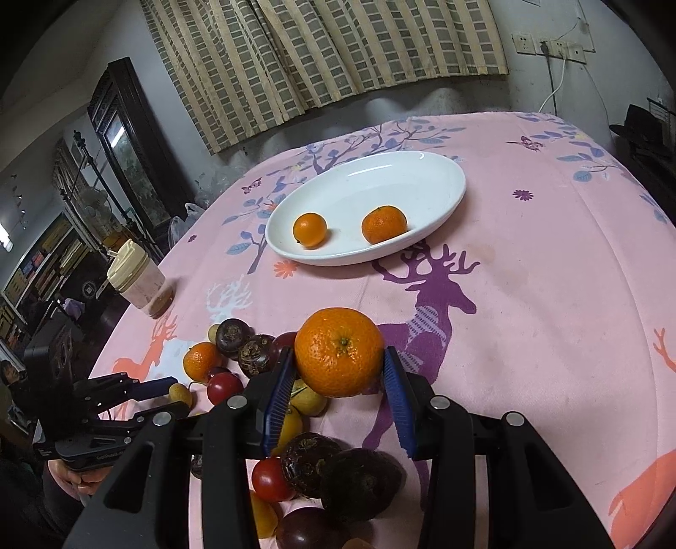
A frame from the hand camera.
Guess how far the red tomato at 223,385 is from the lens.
roughly 16.9 cm

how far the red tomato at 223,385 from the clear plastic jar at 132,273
roughly 27.8 cm

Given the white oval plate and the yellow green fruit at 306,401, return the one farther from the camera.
the white oval plate

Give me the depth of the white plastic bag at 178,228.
roughly 113.3 cm

